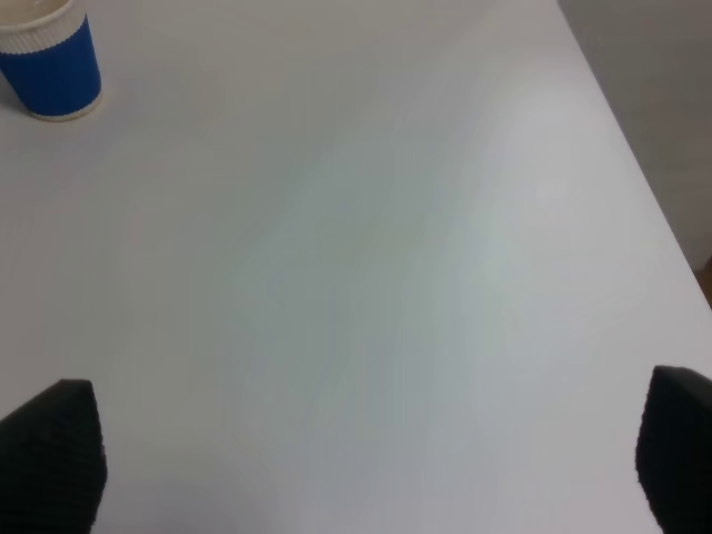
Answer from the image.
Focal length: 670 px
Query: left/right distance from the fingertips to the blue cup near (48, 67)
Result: 8 inches to the left
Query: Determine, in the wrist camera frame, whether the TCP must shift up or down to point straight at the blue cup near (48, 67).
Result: up
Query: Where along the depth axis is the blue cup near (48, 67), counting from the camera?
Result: about 18 inches
